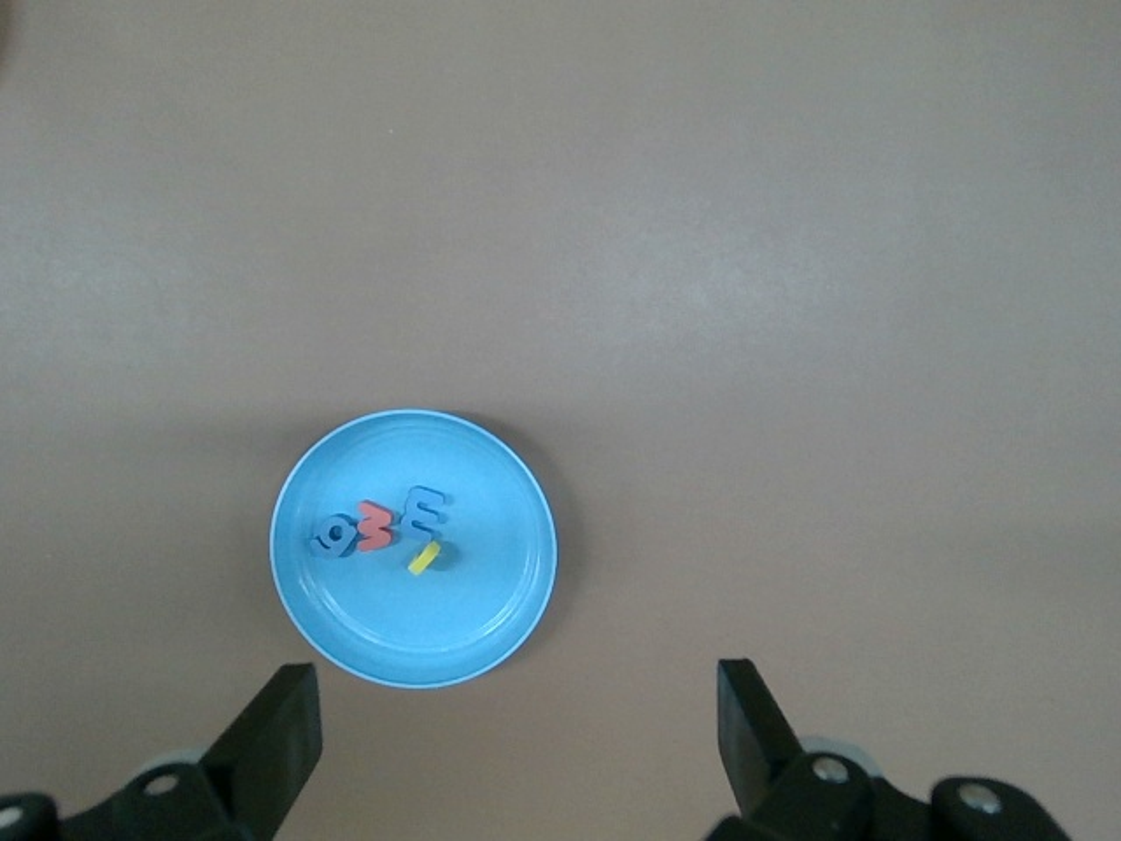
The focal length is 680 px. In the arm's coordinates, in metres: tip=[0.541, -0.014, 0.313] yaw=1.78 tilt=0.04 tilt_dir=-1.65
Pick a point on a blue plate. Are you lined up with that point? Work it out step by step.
Blue plate: at (473, 614)
Where the gripper would land: (560, 460)
Error right in the picture ≈ -0.063 m
Error up in the picture ≈ -0.110 m
Picture right, in the arm's axes = (cos(yaw), sin(yaw)) = (cos(1.78), sin(1.78)) = (-0.208, 0.978)
Picture up, in the arm's axes = (-sin(yaw), cos(yaw)) = (-0.978, -0.208)
Move = error right · picture right + error up · picture up = -0.063 · (-0.208, 0.978) + (-0.110) · (-0.978, -0.208) = (0.121, -0.039) m
Goal = tip + move = (0.541, -0.014) + (0.121, -0.039) = (0.662, -0.053) m
Length of the move = √(0.121² + (-0.039)²) = 0.127 m
Lined up (within 0.02 m)? 0.127 ≥ 0.02, so no
